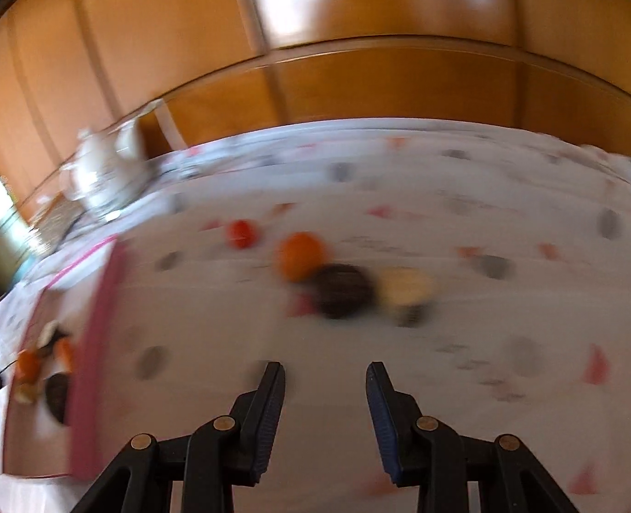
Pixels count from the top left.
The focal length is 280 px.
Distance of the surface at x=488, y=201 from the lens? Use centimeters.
25.4 centimeters
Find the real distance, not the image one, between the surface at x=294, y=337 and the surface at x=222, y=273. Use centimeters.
10.0 centimeters
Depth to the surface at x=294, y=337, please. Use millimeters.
183 millimeters
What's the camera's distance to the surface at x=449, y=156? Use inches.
11.5 inches
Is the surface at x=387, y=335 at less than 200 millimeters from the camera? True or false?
true
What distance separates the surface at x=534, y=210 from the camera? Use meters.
0.223 meters
